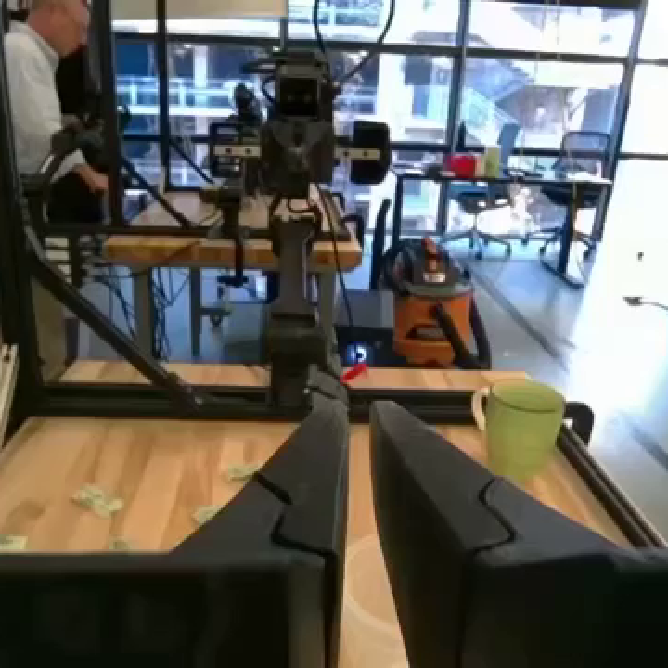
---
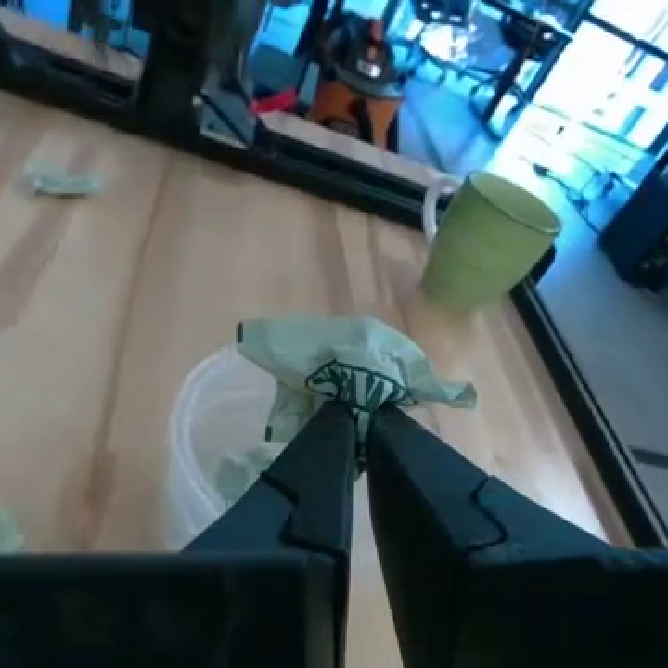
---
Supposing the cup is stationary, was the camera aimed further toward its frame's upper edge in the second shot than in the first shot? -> no
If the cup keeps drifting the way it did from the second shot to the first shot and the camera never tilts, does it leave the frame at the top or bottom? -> bottom
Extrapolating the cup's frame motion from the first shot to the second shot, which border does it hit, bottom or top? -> top
